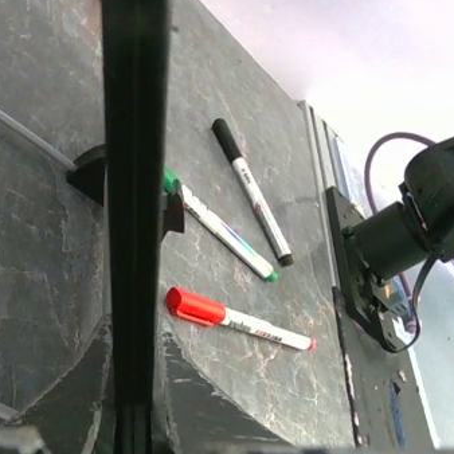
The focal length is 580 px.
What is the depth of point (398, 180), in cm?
87.1
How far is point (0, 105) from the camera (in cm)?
30.7
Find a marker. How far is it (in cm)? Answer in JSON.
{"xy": [282, 250], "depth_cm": 45.5}
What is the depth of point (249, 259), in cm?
40.8
